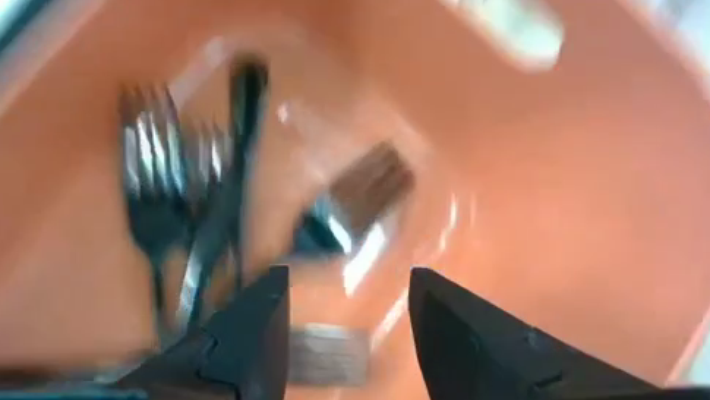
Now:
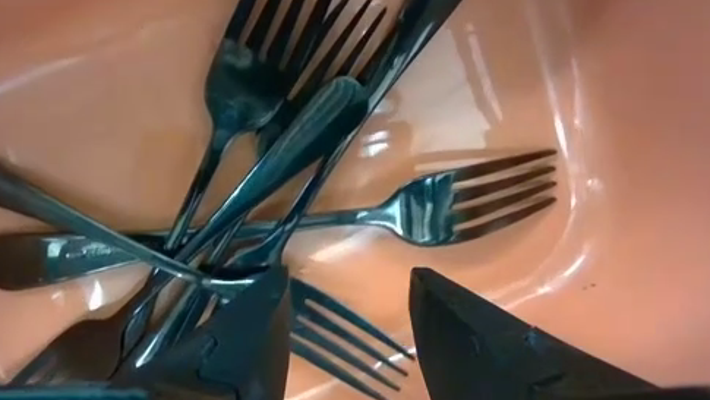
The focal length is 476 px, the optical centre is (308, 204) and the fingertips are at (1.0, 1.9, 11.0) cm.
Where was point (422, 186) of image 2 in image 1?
[315, 222]
